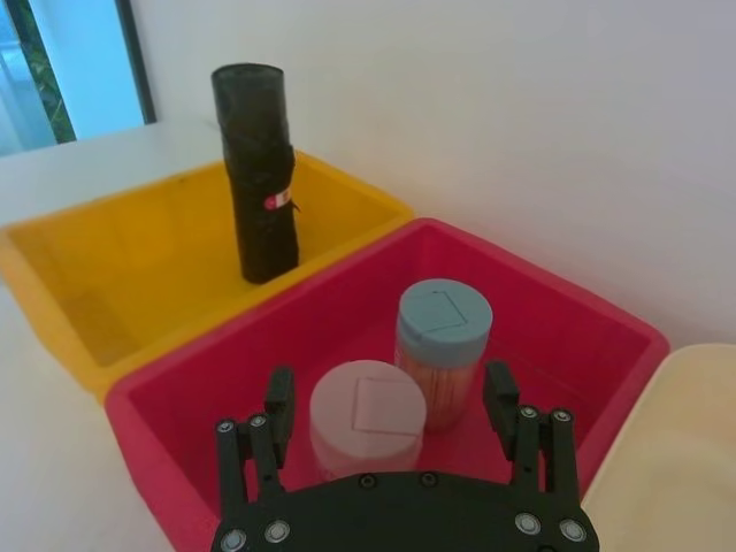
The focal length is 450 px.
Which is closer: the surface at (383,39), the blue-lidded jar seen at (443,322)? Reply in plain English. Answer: The blue-lidded jar seen at (443,322) is nearer.
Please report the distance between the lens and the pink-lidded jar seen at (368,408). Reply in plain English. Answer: Roughly 7.7 inches from the viewpoint.
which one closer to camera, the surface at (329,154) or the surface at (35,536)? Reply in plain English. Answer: The surface at (35,536) is nearer.
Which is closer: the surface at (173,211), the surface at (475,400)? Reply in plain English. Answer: The surface at (475,400), I think.
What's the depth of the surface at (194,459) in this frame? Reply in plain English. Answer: 10.0 inches or so.
